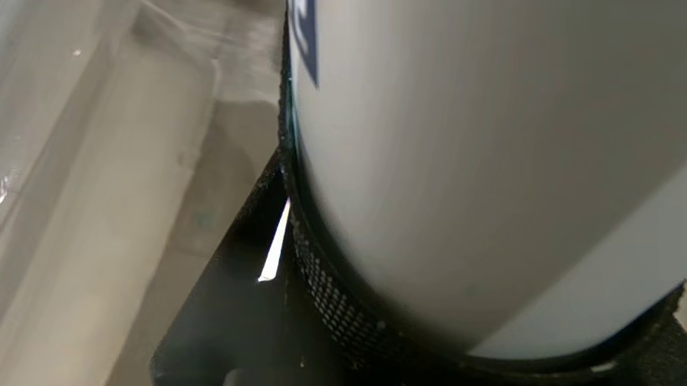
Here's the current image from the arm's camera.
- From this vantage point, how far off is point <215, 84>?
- Point <215, 84> sits about 23.7 inches away.
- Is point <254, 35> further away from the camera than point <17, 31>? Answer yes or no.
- Yes
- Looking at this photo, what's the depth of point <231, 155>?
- 23.2 inches or so.
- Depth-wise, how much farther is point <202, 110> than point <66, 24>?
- Point <202, 110> sits 16.1 inches further back.
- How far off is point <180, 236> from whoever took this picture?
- It's about 22.3 inches away.
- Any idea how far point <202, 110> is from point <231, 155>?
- That's roughly 2.5 inches.
